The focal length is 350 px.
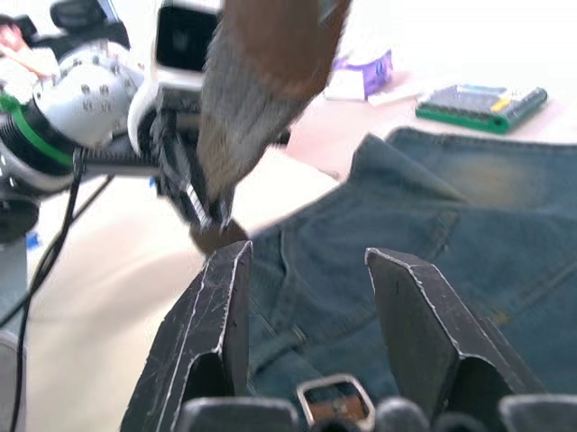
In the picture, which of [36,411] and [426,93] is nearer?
[36,411]

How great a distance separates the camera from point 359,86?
63.7cm

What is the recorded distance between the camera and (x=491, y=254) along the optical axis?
0.972 feet

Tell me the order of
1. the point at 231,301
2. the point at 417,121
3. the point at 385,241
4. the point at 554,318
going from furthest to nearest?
the point at 417,121, the point at 385,241, the point at 554,318, the point at 231,301

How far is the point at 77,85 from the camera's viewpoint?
24.8cm

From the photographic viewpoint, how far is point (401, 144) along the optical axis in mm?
480

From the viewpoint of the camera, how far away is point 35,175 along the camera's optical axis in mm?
268

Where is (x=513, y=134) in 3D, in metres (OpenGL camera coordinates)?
(0.292, 0.104, -0.457)

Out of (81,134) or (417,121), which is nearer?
(81,134)

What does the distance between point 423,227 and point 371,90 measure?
1.284 ft

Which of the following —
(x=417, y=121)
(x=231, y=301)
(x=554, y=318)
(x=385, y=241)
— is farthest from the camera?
(x=417, y=121)

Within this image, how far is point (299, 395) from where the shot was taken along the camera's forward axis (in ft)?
0.756

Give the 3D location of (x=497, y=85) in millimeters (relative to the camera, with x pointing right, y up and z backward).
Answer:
(320, 197, -539)

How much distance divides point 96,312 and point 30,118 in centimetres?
20.4

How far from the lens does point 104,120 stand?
26.0 cm

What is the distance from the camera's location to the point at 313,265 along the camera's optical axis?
0.340 metres

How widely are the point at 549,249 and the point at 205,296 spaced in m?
0.314

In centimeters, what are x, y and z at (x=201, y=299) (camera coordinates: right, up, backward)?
(-1.7, -1.6, -6.8)

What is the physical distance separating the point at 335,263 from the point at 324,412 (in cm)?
14.6

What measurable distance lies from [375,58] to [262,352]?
550 millimetres

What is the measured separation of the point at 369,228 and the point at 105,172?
0.254 meters

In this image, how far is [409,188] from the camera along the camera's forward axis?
399 millimetres

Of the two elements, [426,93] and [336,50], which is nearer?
[336,50]
